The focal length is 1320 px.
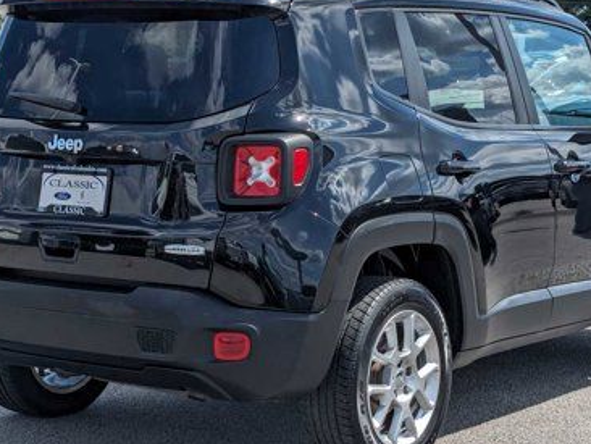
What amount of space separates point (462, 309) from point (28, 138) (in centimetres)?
182

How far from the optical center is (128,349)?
15.2 feet

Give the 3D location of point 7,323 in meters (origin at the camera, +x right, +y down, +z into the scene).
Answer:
(-1.06, 0.38, 4.90)

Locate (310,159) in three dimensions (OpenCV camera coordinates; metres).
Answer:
(0.05, -0.22, 4.59)

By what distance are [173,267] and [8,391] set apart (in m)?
1.55

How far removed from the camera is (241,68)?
4.67 metres

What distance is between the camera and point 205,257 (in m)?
4.54

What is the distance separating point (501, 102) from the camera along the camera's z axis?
221 inches

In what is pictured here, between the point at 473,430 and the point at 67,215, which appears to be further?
the point at 473,430

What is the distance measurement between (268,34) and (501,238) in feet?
4.58

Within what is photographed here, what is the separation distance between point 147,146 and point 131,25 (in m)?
0.52

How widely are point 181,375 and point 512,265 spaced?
167 cm

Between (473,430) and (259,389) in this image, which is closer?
(259,389)

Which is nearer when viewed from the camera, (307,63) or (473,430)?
(307,63)

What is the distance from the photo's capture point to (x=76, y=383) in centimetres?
598

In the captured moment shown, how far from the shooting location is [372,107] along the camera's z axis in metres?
4.91

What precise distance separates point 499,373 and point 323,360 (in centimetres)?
244

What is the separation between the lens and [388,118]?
494cm

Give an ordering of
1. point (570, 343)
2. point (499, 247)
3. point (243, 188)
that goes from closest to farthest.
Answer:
1. point (243, 188)
2. point (499, 247)
3. point (570, 343)

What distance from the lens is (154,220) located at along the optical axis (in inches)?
182

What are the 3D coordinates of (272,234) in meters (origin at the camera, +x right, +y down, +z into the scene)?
(-0.08, 0.04, 4.51)

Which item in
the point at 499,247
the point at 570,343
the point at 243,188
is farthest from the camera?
the point at 570,343

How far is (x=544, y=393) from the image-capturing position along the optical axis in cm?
647
